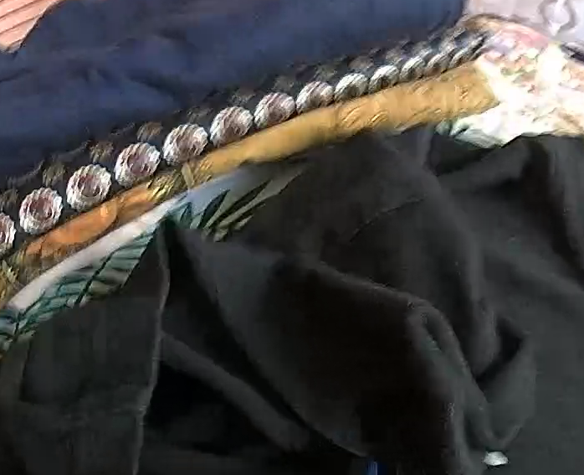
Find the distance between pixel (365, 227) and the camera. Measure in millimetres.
173 mm from the camera.
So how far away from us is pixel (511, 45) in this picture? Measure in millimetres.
Estimated at 1134 mm.
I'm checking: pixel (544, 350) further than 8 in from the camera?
Nope.
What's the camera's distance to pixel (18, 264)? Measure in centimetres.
The camera is 18.6 cm from pixel (18, 264).
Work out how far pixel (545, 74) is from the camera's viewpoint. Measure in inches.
Close to 41.4 in.
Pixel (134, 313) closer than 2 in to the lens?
Nope.
